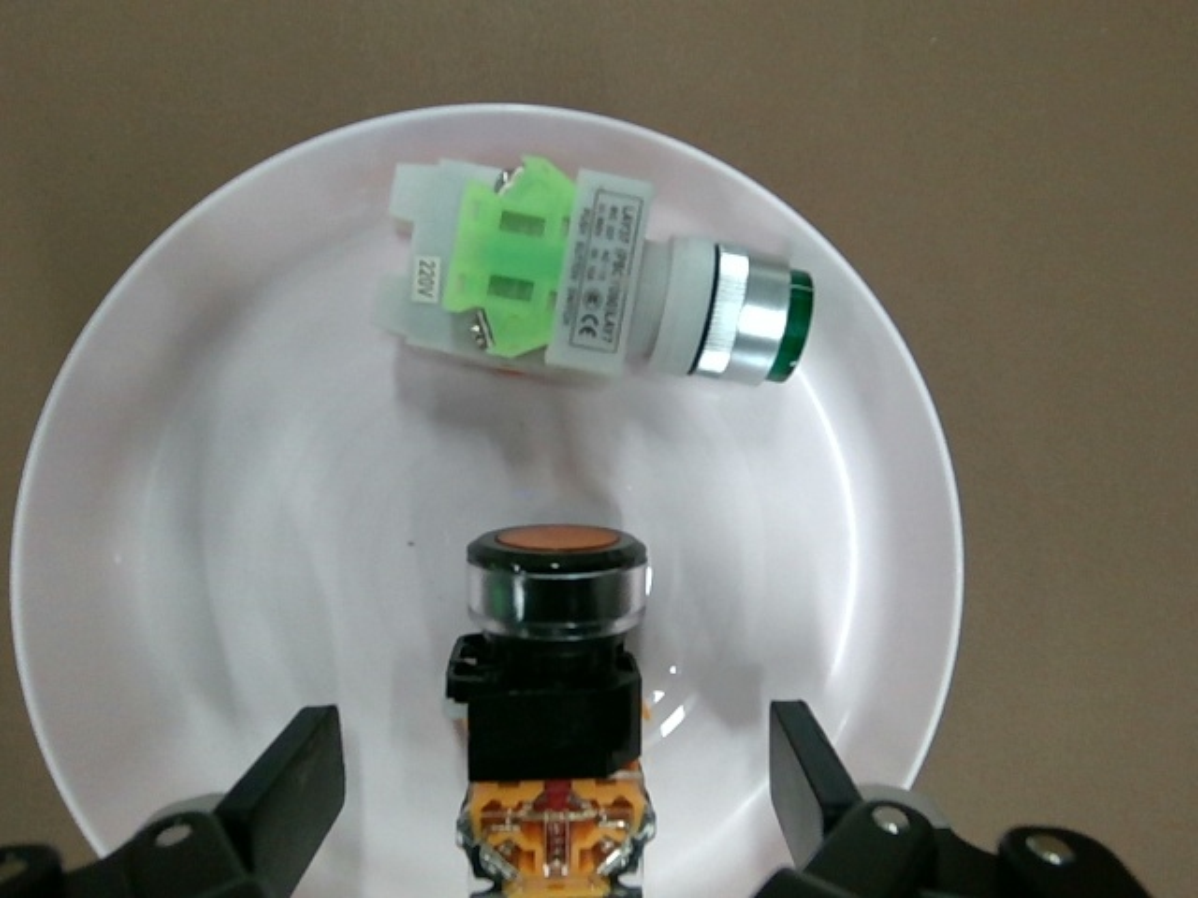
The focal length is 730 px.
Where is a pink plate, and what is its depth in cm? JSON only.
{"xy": [208, 564], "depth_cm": 15.2}
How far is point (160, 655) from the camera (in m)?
0.150
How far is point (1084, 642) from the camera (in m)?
0.168
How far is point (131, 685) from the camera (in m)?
0.147
